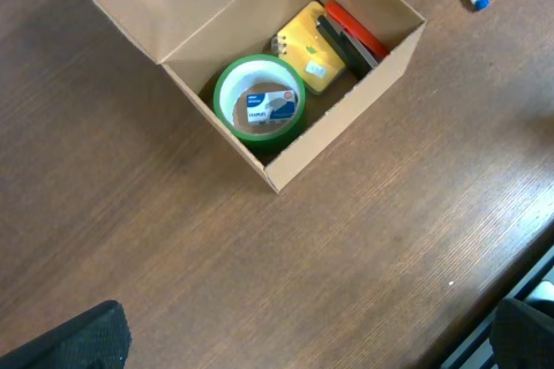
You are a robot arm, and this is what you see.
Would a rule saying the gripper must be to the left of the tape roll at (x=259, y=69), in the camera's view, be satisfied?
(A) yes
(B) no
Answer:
B
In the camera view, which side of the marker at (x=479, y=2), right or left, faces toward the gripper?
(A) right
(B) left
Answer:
B
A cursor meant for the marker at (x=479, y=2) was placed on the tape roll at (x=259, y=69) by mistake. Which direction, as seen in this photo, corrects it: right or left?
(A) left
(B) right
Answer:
B
